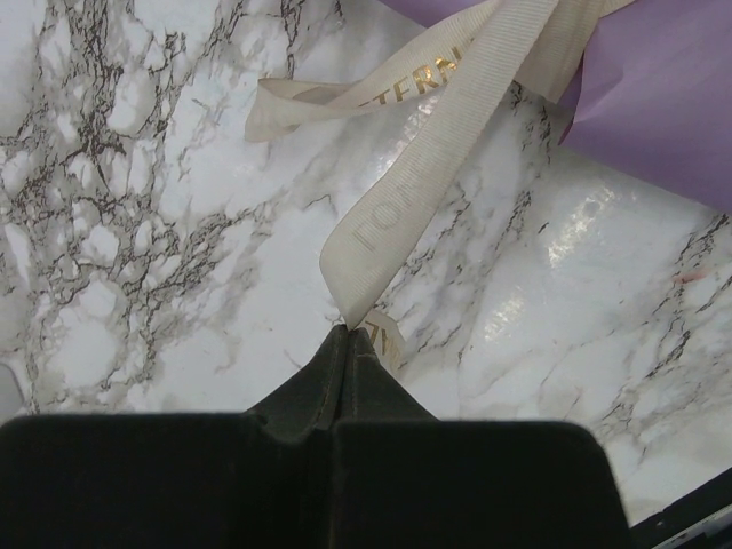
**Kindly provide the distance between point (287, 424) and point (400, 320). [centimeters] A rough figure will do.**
18

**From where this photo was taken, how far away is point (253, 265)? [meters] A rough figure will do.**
0.26

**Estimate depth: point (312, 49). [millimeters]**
202

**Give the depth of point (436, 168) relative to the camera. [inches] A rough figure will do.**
5

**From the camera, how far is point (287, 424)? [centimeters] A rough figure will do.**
7

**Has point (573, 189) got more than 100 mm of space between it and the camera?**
Yes.

